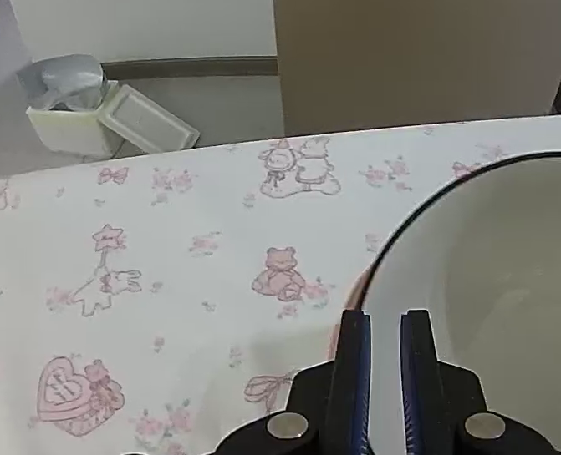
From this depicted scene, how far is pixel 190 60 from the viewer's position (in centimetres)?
147.0

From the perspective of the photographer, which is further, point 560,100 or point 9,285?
point 560,100

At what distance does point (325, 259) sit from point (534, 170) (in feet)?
0.402

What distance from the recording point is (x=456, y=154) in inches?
10.86

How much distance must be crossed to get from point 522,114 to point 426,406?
92.5 cm

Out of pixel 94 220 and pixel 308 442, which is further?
pixel 94 220

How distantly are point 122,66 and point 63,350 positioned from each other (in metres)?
1.445

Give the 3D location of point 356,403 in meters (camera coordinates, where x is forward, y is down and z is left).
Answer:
(0.091, 0.033, -0.013)

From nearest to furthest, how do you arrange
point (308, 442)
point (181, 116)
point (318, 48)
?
point (308, 442) → point (318, 48) → point (181, 116)

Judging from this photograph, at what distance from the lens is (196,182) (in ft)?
0.913

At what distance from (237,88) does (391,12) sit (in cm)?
77.7

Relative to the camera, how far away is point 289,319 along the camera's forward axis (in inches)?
8.86

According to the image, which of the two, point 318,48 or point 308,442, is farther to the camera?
point 318,48

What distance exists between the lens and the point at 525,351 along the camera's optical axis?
149 millimetres

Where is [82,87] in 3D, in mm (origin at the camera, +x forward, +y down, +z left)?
(1209, -342, 518)

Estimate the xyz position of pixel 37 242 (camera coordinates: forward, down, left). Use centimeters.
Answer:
(26.3, 1.0, 13.6)

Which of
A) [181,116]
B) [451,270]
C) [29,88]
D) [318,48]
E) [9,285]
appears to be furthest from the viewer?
[181,116]

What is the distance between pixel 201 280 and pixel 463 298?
0.131 meters

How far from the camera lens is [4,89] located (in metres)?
1.577

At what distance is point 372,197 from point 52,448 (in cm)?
20.0

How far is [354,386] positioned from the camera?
0.095 meters

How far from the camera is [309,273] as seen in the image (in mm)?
239

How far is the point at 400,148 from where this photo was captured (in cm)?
28.2
